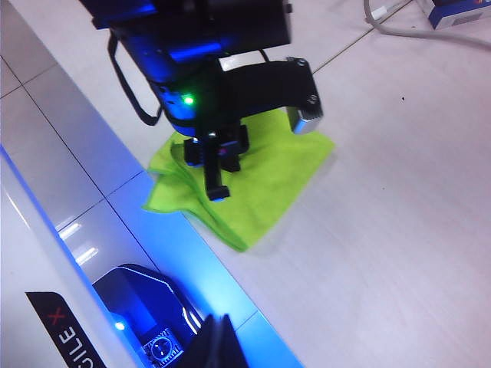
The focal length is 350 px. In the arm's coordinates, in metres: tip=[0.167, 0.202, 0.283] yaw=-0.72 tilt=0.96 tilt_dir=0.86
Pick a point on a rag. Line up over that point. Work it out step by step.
Rag: at (268, 176)
Spot straight below the gripper: (254, 334)
Gap right in the picture ≈ 0.022 m
Gap up in the picture ≈ 0.157 m
Picture right, in the arm's axes = (cos(yaw), sin(yaw)) = (cos(-0.72), sin(-0.72)) = (0.752, -0.659)
Picture up, in the arm's axes = (-sin(yaw), cos(yaw)) = (0.659, 0.752)
Move = gap right × picture right + gap up × picture up = 0.022 × (0.752, -0.659) + 0.157 × (0.659, 0.752) = (0.120, 0.104) m
Target = tip + move = (0.167, 0.202) + (0.120, 0.104) = (0.287, 0.306) m
Length of the move = √(0.120² + 0.104²) = 0.159 m
Already lined up (within 0.02 m)? 0.159 ≥ 0.02, so no
